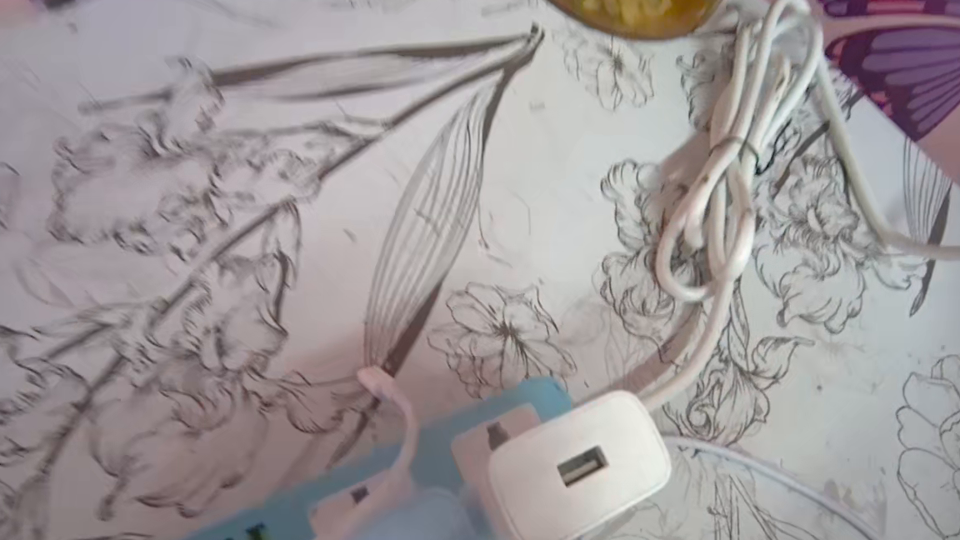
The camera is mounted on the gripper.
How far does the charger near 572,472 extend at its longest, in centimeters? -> 4.8 cm
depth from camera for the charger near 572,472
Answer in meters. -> 0.140 m
